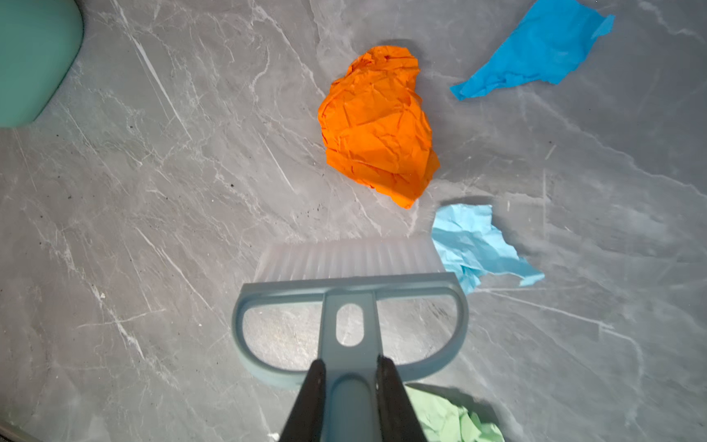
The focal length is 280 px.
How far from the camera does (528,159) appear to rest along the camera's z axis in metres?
0.21

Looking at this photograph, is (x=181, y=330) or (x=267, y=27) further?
(x=181, y=330)

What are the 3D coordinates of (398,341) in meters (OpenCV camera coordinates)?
(0.039, 0.098, 0.241)

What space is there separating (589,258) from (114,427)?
506 millimetres

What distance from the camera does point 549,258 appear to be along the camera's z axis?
0.21m

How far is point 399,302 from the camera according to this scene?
0.24 meters

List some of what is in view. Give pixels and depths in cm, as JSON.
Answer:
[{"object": "bright blue scrap", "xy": [534, 49], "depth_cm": 20.2}, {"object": "light blue scrap", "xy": [474, 250], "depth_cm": 20.7}, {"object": "orange scrap", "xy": [376, 121], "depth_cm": 21.3}, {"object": "small brush", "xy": [351, 284], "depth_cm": 11.7}]

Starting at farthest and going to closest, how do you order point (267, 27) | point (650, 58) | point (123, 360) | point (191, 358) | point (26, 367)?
point (26, 367)
point (123, 360)
point (191, 358)
point (267, 27)
point (650, 58)

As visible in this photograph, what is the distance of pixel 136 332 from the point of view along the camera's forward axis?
1.016 feet

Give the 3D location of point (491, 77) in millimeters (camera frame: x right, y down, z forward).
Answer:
(103, -101, 205)

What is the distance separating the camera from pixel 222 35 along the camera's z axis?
0.27m

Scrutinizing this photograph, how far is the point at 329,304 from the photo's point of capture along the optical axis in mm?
112

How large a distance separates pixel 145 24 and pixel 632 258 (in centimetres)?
49.0

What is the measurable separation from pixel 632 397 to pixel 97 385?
52.2 centimetres

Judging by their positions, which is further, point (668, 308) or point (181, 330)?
point (181, 330)

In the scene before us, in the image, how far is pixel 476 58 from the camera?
219 mm

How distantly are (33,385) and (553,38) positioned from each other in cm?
65.8

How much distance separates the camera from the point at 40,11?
0.901 ft
